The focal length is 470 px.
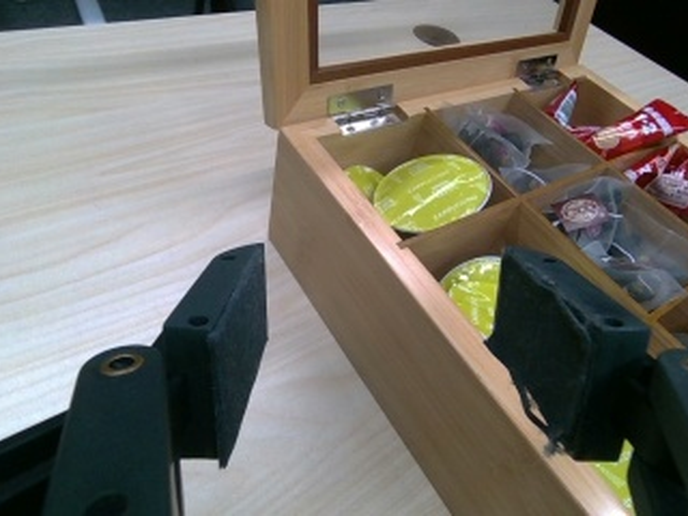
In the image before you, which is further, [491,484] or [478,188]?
[478,188]

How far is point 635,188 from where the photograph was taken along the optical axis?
0.749 feet

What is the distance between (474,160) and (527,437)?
13.0 centimetres

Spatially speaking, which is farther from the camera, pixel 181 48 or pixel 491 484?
pixel 181 48

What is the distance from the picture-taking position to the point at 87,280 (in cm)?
22.6

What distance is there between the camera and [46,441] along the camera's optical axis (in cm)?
6.3

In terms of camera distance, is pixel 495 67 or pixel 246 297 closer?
pixel 246 297

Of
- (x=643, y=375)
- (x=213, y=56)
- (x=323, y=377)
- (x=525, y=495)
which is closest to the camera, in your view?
(x=643, y=375)

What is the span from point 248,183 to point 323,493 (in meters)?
0.181

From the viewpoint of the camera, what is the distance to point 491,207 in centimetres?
19.9

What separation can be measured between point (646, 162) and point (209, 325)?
0.883 ft

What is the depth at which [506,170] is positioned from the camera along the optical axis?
222 millimetres

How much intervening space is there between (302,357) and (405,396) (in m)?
0.056

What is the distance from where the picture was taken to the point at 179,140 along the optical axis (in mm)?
303

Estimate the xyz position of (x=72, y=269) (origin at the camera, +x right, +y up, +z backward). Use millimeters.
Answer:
(-133, -6, -228)

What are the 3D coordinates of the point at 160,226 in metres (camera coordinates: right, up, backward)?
(-0.100, 0.017, -0.255)

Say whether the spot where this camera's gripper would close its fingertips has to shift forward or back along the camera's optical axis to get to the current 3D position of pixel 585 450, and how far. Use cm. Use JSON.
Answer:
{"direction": "back", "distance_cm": 3.6}

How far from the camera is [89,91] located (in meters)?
0.318

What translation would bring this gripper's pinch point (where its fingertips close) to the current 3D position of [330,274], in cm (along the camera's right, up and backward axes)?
(-1.6, 0.0, -9.9)

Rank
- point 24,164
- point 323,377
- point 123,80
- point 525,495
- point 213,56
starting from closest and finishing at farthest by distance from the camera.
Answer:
point 525,495, point 323,377, point 24,164, point 123,80, point 213,56

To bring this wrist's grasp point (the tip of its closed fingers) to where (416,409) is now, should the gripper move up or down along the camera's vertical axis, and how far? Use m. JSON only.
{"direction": "down", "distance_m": 0.053}

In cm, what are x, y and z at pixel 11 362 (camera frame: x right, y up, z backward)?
(-14.0, -4.4, -19.5)

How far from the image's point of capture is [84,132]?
291 mm

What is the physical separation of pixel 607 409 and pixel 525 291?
0.085ft

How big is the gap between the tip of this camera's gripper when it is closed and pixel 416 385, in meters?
0.080

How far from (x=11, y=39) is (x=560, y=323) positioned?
1.375 feet

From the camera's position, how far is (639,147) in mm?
251
